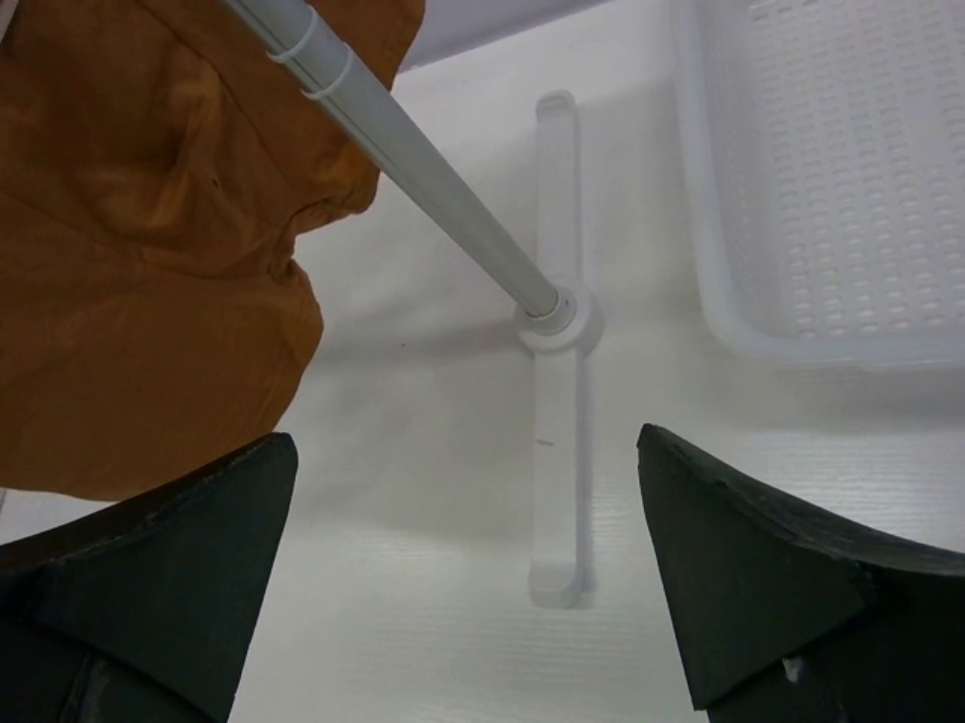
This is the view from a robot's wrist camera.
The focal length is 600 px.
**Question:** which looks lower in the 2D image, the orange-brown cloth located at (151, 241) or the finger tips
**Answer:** the finger tips

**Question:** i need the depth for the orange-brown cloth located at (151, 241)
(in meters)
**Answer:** 0.243

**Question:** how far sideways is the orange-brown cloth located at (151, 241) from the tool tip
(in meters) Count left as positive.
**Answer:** 0.131

